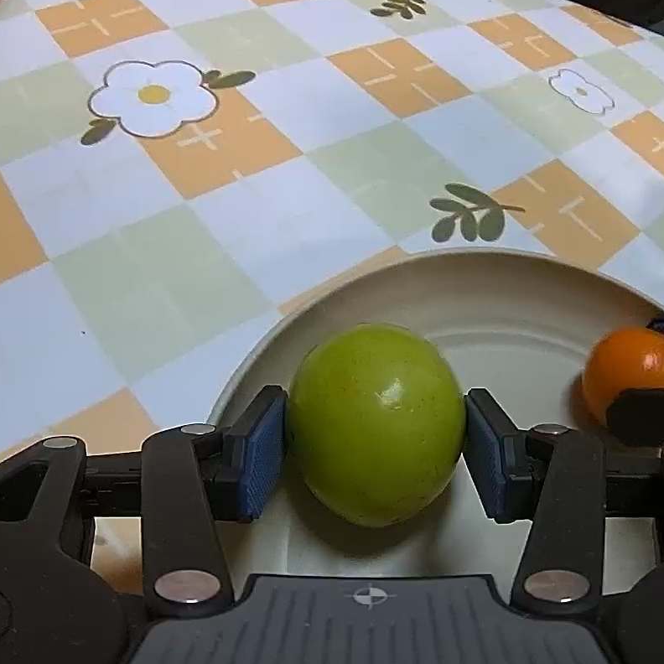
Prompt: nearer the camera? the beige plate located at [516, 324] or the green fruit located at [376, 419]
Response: Should be the green fruit.

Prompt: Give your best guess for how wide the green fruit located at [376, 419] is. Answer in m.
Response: Something like 0.041 meters.

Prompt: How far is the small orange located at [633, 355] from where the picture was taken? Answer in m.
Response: It's roughly 0.183 meters from the lens.

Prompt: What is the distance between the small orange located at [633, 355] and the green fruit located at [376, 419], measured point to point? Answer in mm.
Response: It's about 96 millimeters.

